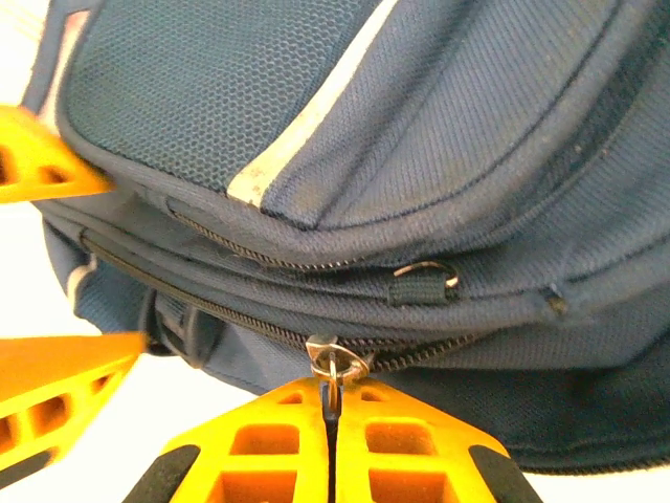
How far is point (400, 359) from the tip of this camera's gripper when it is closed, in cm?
1.8

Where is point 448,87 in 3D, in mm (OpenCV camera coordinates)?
(25, -35, 89)

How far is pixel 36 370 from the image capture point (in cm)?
12.1

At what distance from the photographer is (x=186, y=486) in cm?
5.4

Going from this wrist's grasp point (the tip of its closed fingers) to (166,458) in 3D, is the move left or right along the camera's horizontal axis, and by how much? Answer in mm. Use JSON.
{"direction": "left", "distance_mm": 25}

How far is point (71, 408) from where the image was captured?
0.395ft

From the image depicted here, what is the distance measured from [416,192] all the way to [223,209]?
4.1cm

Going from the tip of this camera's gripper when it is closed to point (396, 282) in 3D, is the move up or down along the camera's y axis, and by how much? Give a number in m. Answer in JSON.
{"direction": "up", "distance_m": 0.027}

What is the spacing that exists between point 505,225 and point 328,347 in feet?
0.148

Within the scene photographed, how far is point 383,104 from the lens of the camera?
0.090 metres

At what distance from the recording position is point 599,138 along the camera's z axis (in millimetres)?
85

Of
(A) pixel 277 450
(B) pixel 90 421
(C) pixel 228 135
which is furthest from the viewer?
(B) pixel 90 421

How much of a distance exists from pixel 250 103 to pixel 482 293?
0.068m

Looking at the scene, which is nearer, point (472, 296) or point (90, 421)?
point (472, 296)

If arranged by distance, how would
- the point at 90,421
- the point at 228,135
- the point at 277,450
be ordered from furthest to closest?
1. the point at 90,421
2. the point at 228,135
3. the point at 277,450

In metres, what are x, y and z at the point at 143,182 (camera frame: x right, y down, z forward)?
(-0.046, -0.016, 0.100)

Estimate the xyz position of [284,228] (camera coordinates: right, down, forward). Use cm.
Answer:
(-1.0, -0.4, 8.8)

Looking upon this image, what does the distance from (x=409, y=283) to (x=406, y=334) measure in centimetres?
1.3

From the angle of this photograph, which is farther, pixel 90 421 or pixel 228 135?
pixel 90 421

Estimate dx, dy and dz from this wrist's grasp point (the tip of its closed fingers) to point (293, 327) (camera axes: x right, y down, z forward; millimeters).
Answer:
(-10, -15, 4)

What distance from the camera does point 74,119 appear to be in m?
0.113

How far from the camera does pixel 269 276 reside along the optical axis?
98 millimetres

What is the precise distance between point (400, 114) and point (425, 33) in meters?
0.018

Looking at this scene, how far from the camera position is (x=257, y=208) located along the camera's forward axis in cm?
8.8

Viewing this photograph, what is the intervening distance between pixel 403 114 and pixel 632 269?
57mm

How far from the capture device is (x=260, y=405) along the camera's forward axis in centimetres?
7.7

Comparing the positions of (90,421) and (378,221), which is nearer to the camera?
(378,221)
